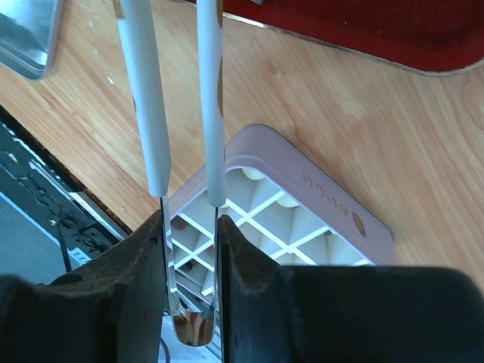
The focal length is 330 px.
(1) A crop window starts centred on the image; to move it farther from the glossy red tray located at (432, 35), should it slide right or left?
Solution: left
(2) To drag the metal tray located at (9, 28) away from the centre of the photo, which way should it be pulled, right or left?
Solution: left
